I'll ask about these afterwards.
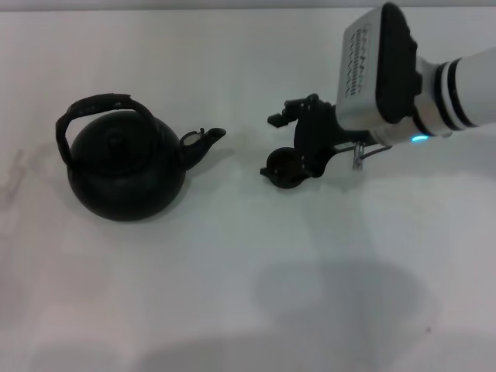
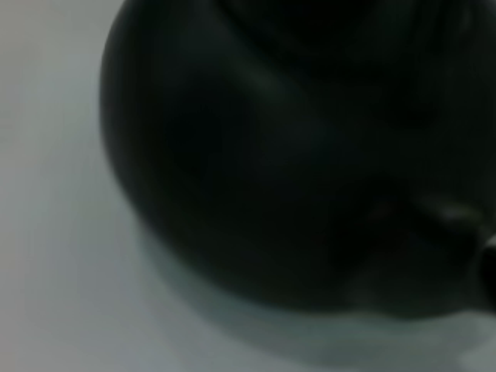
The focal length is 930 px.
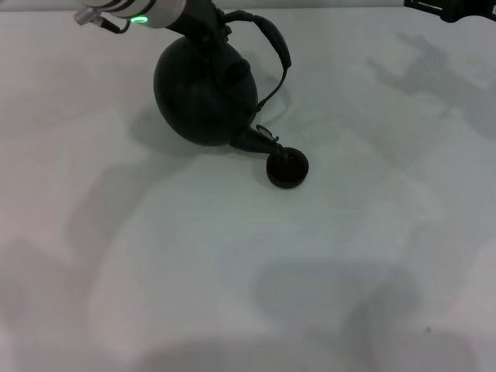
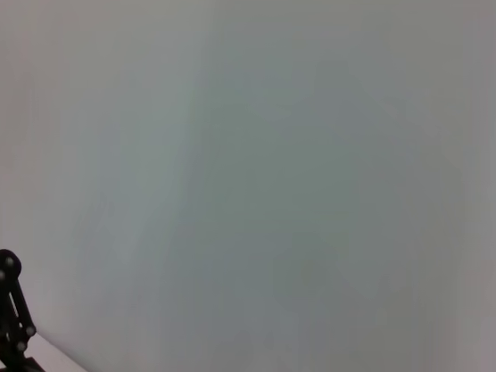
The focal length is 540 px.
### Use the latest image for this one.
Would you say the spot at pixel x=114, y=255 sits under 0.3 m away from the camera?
no

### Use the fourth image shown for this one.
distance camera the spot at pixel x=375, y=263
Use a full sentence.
The photo places the spot at pixel x=375, y=263 at a depth of 0.373 m.

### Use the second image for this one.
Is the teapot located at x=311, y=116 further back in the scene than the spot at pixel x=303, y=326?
no

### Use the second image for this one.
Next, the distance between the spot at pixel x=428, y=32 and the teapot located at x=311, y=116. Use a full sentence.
Between the spot at pixel x=428, y=32 and the teapot located at x=311, y=116, the distance is 0.035 m.

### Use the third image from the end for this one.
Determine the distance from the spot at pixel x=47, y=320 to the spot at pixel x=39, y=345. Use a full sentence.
Going straight from the spot at pixel x=47, y=320 to the spot at pixel x=39, y=345 covers 0.009 m.

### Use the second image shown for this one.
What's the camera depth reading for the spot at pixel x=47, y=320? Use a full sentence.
The distance from the camera to the spot at pixel x=47, y=320 comes out to 0.280 m.

